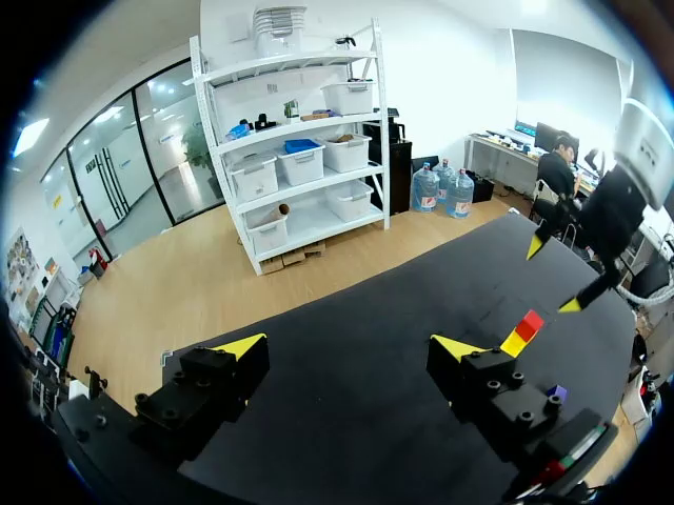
**Question:** Is the spot at pixel (468, 218) in front of the spot at pixel (244, 130), as seen from the camera? Answer yes or no.
**Answer:** No

**Question:** how much behind the spot at pixel (394, 441) is the spot at pixel (487, 211)
Use centimetres.
**Answer:** 167

**Question:** Which is closer to the camera if you compare the spot at pixel (461, 187) and the spot at pixel (180, 323)?
**Answer:** spot at pixel (180, 323)

**Question:** distance from camera to the spot at pixel (516, 172)? Use centimetres.
**Answer:** 202

**Question:** Give me the direct distance from the spot at pixel (487, 211) to the spot at pixel (468, 218). Use centimetres.
**Answer:** 30

**Question:** Measure how far the spot at pixel (244, 130) and the spot at pixel (461, 187) are from each other. Use centimetres.
**Answer:** 173

